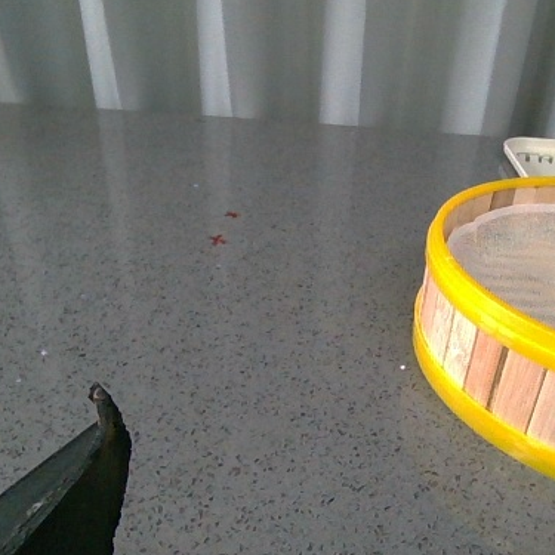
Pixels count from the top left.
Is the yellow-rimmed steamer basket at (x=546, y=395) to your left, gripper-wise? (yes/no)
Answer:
No
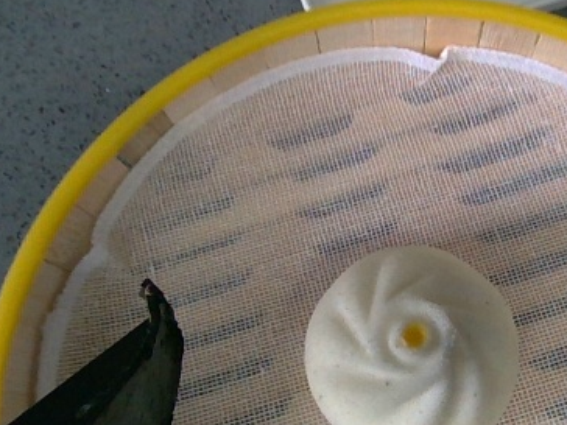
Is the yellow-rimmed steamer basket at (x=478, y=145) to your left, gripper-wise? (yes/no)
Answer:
No
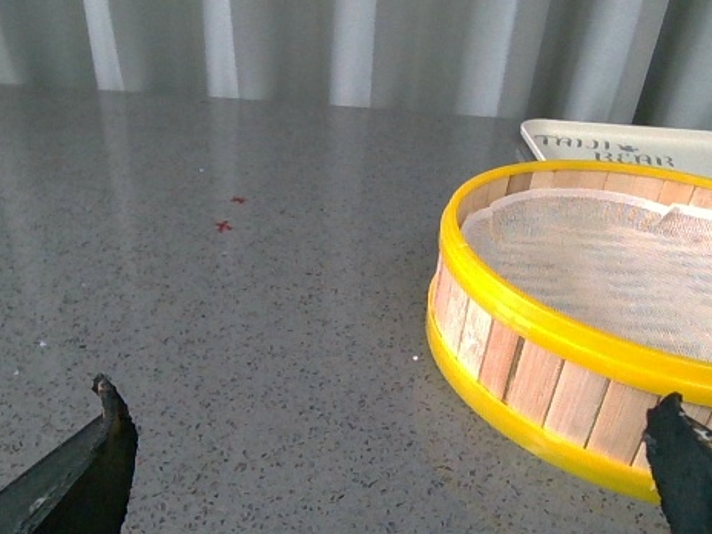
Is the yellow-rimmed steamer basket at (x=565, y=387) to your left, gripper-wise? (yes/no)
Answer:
No
